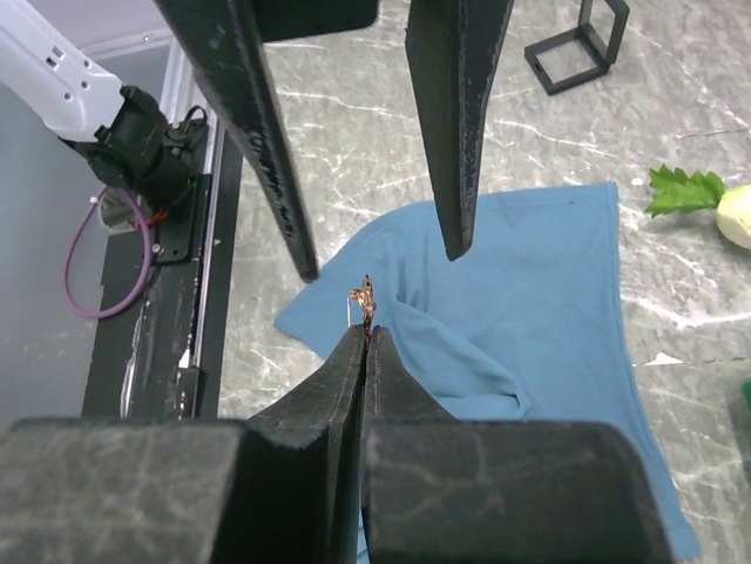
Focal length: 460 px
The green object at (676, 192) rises 0.044 m from the work surface.
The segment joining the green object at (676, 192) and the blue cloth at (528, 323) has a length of 0.174 m.
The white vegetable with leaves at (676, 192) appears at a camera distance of 0.405 m.
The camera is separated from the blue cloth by 0.425 m.
